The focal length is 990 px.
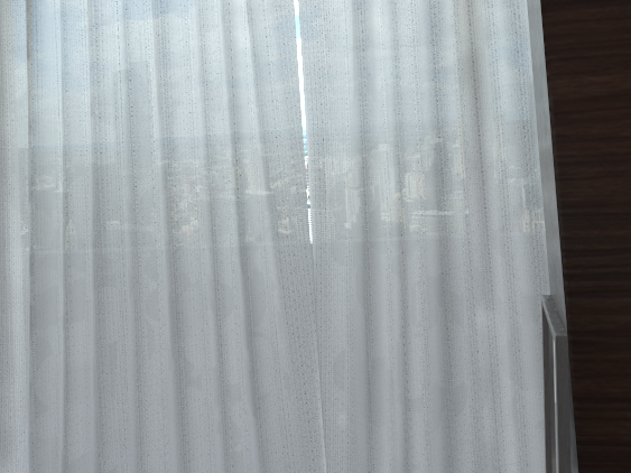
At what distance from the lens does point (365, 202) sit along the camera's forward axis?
304cm

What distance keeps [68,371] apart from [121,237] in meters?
0.48

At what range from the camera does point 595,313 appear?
4.47 ft

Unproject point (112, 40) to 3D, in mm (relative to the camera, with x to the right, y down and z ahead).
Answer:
(-682, -655, 3246)

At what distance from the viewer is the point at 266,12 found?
10.3ft

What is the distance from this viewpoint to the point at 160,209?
3.27m

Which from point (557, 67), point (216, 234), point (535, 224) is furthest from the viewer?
point (216, 234)

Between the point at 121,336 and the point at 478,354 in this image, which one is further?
the point at 121,336

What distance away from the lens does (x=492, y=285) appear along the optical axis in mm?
3039

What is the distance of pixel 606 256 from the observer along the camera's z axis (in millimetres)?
1355

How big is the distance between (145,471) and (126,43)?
4.58 ft

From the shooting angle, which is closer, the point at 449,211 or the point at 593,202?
the point at 593,202

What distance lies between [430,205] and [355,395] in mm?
630

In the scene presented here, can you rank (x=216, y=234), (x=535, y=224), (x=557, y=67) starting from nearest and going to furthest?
1. (x=557, y=67)
2. (x=535, y=224)
3. (x=216, y=234)

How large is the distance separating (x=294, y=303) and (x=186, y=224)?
429 mm

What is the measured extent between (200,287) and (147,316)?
0.20 m

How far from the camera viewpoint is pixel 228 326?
3.21 m

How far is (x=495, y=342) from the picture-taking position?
9.99ft

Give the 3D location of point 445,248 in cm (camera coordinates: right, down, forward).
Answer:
(38, 3, 303)

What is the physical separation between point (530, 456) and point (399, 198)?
33.1 inches

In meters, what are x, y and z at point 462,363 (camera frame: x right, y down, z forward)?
(0.43, 0.37, 3.08)

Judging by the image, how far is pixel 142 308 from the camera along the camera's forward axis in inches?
128

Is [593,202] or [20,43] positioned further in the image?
[20,43]
